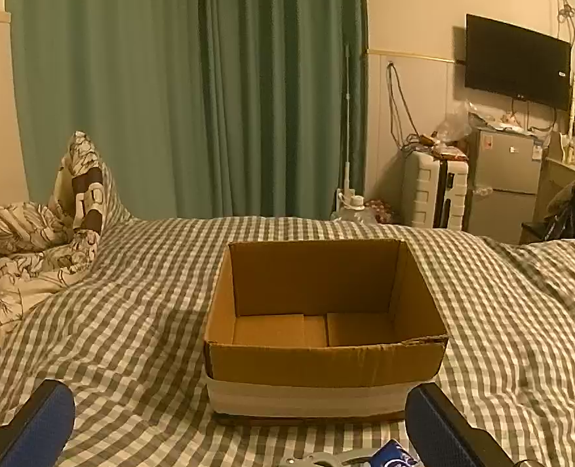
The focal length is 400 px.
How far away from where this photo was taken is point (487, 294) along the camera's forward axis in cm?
57.6

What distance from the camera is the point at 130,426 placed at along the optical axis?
0.300 metres

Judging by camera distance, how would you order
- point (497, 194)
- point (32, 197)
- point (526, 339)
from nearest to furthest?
point (526, 339), point (32, 197), point (497, 194)

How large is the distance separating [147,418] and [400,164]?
7.211ft

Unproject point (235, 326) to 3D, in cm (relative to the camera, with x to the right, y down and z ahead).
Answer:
(-6.6, 11.8, 50.1)

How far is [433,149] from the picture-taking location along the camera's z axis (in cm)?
193.9

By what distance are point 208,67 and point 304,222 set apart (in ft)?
5.804

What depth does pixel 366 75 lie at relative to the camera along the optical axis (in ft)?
7.151

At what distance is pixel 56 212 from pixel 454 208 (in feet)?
5.848

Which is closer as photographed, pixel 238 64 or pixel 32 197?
pixel 32 197

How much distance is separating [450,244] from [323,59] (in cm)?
182.5

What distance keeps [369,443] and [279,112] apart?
216.0 centimetres

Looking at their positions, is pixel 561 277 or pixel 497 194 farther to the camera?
pixel 497 194

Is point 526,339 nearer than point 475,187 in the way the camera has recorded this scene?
Yes

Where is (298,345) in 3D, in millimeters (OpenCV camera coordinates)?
(15, 135, 474)

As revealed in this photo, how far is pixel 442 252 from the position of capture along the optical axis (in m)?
0.679

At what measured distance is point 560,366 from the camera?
0.418m

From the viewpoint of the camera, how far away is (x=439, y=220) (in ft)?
6.389

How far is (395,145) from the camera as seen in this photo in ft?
7.481

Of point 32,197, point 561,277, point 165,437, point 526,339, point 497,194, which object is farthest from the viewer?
point 497,194

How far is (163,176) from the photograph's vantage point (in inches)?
63.48

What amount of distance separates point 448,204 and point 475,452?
199.5cm

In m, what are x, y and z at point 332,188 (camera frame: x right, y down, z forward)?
(0.274, -0.275, 2.453)
